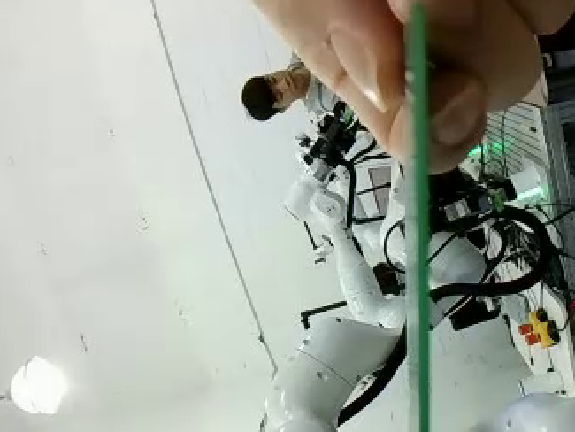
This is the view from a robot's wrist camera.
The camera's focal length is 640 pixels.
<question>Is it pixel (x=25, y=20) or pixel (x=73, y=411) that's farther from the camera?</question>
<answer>pixel (x=73, y=411)</answer>
